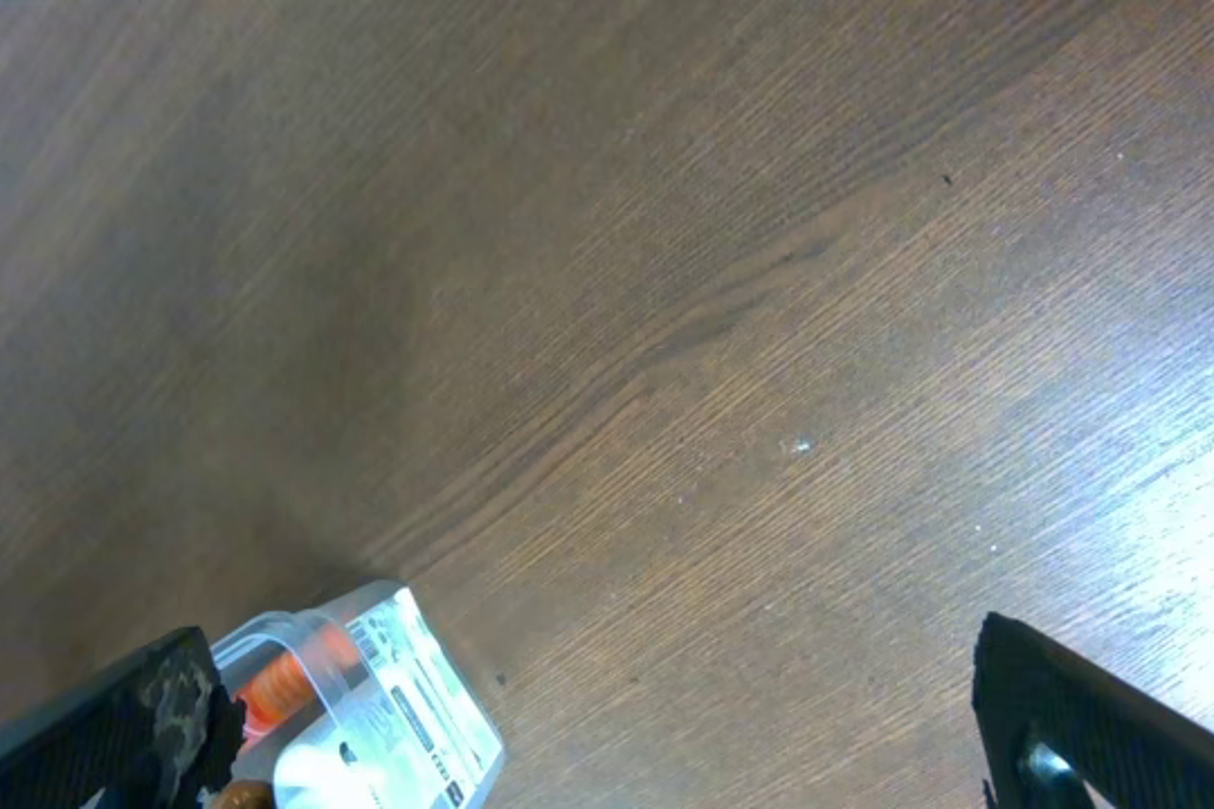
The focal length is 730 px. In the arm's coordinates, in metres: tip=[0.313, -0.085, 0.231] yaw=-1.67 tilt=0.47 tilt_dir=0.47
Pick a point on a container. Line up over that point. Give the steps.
Container: pixel (372, 733)
Spot straight below the gripper: (709, 461)
Error right in the picture ~ -0.123 m
Error up in the picture ~ -0.105 m
Picture right, in the arm's axes = (cos(yaw), sin(yaw)) = (cos(-1.67), sin(-1.67)) = (-0.099, -0.995)
Picture up, in the arm's axes = (-sin(yaw), cos(yaw)) = (0.995, -0.099)
Move = error right * picture right + error up * picture up = -0.123 * (-0.099, -0.995) + (-0.105) * (0.995, -0.099) = (-0.092, 0.133) m
Goal = tip + move = (0.313, -0.085) + (-0.092, 0.133) = (0.221, 0.048) m
Length of the move = sqrt((-0.092)**2 + 0.133**2) = 0.162 m
Already lined up (within 0.02 m)? 0.162 >= 0.02, so no
